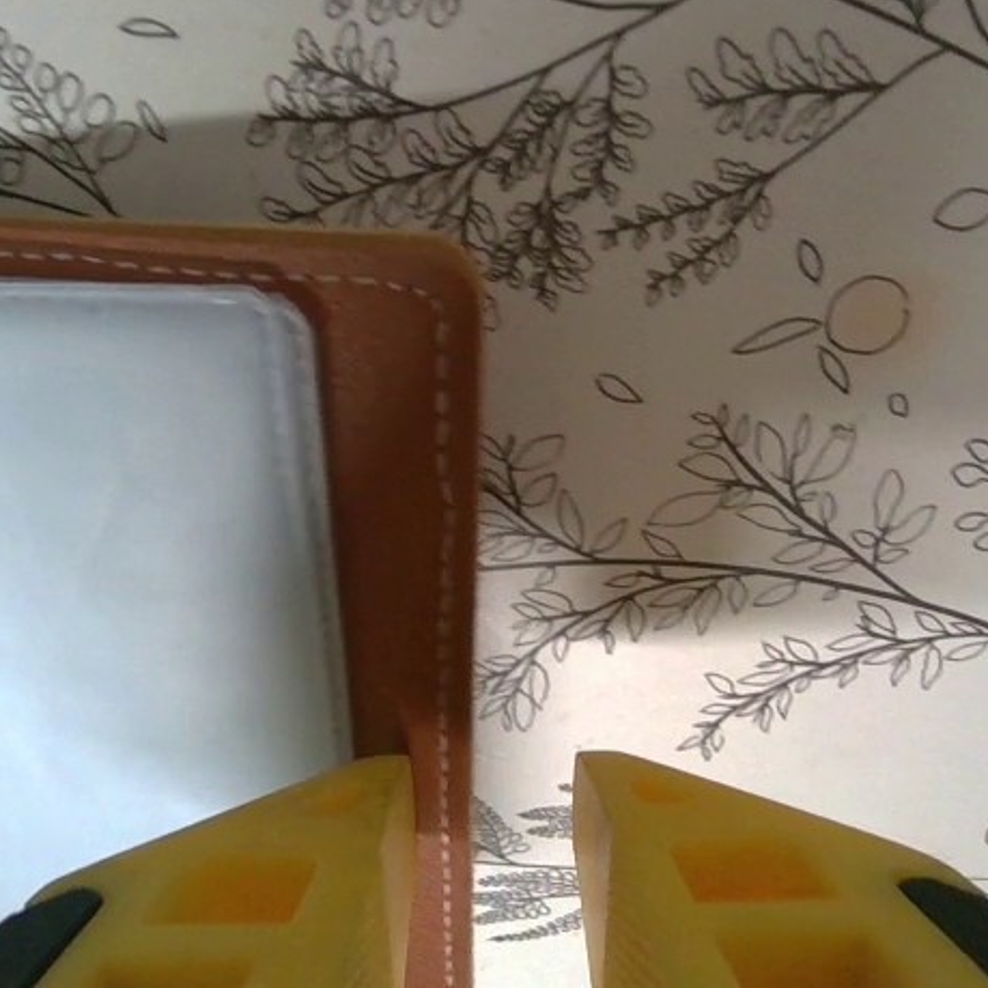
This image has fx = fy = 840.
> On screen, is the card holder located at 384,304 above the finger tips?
Yes.
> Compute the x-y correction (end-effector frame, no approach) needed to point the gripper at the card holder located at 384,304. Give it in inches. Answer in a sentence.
Move the gripper 0.4 in to the left and 2.1 in up.
